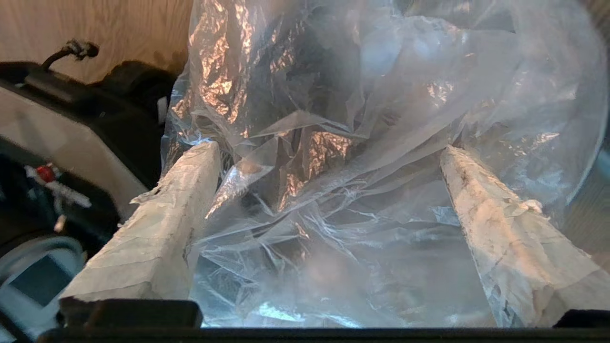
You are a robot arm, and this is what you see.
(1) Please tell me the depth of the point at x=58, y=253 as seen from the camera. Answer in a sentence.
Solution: From where the picture was taken, the point at x=58, y=253 is about 41.5 cm away.
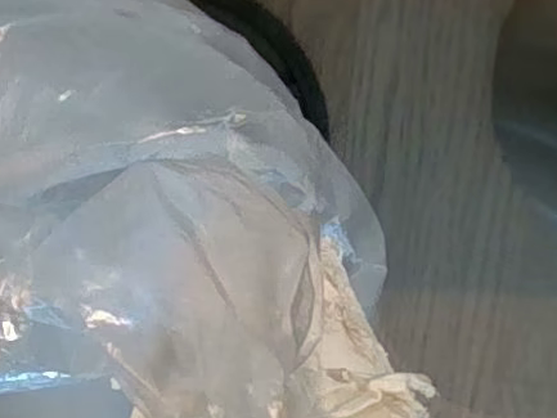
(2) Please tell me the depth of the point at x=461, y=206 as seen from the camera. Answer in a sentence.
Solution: From where the picture was taken, the point at x=461, y=206 is about 60.4 cm away.
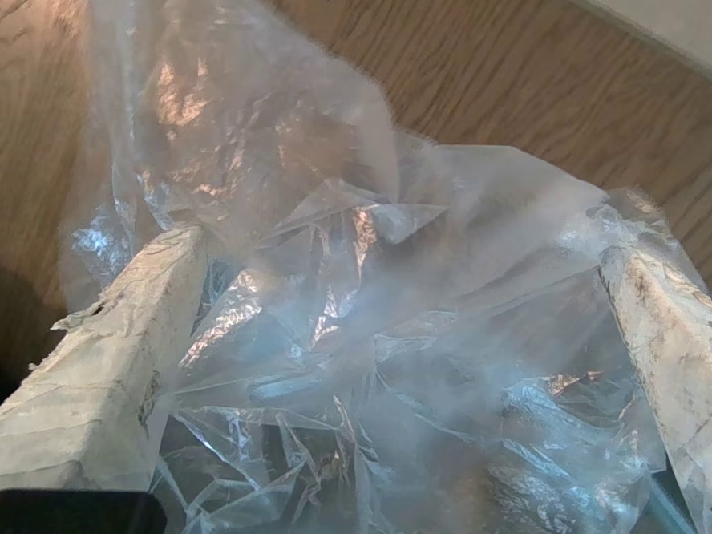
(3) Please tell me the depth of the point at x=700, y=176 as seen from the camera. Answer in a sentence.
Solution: From where the picture was taken, the point at x=700, y=176 is about 40.7 cm away.
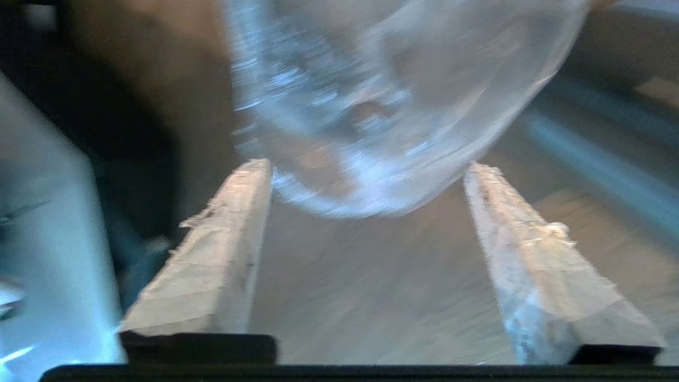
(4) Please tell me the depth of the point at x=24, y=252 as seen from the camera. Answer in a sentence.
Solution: From where the picture was taken, the point at x=24, y=252 is about 39.2 cm away.
